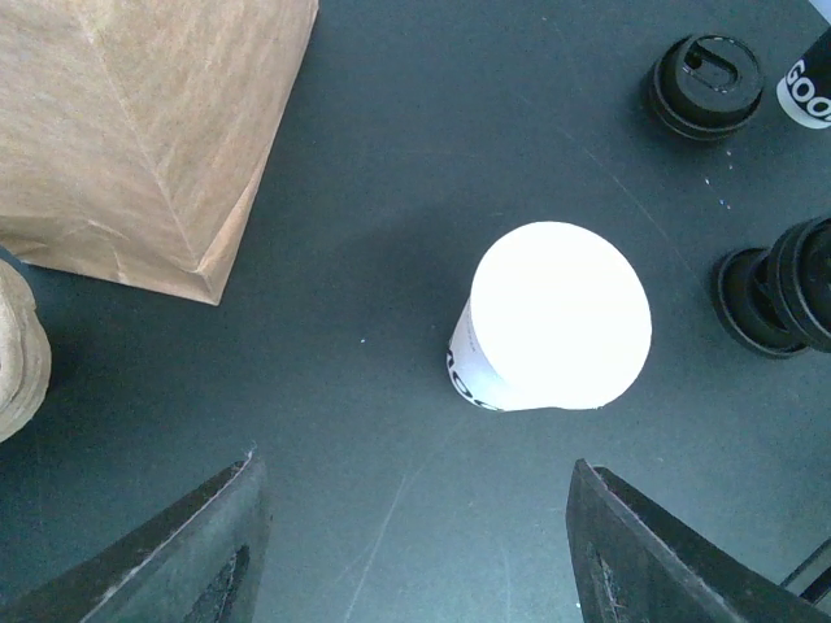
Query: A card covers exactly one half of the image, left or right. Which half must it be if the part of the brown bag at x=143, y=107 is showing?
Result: right
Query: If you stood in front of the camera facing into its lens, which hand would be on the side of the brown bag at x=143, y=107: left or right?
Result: right
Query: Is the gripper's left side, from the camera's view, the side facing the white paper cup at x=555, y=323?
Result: no
